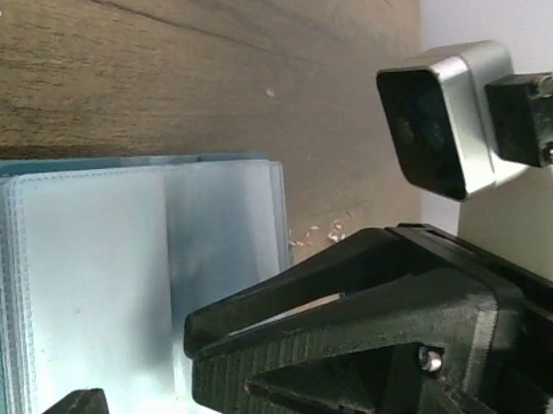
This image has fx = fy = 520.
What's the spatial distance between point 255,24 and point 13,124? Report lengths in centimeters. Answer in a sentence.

The distance separating point 255,24 and point 13,124 is roughly 14.6 cm.

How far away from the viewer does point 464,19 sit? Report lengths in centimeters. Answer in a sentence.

Seen from the camera, point 464,19 lies at a depth of 69.4 cm.

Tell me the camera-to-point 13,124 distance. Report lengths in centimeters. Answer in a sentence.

Point 13,124 appears at a camera distance of 12.3 cm.

